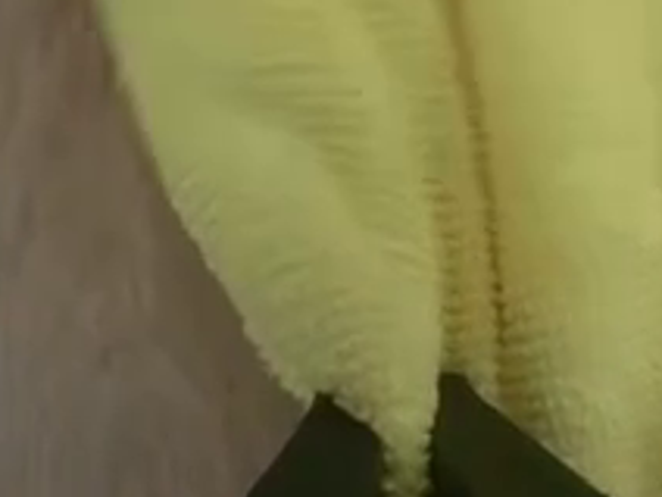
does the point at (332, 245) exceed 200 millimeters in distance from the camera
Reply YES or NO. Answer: NO
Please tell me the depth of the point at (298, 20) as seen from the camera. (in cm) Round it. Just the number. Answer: 11
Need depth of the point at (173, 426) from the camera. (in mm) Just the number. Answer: 110
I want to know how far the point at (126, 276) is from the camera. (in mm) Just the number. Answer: 113
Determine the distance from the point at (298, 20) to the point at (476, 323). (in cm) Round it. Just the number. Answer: 4
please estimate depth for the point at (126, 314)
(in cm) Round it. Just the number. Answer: 11
